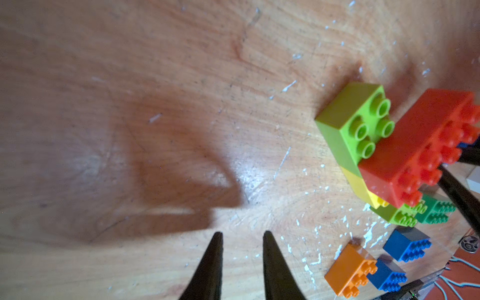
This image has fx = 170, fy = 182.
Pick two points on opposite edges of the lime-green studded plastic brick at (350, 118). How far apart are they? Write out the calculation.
Real size ≈ 3.8 cm
Edge pixels: (329, 104), (380, 138)
Apparent size = √((380 − 329)² + (138 − 104)²) = 61 px
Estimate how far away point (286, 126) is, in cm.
9.8
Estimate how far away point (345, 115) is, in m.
0.09
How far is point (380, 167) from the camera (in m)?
0.10
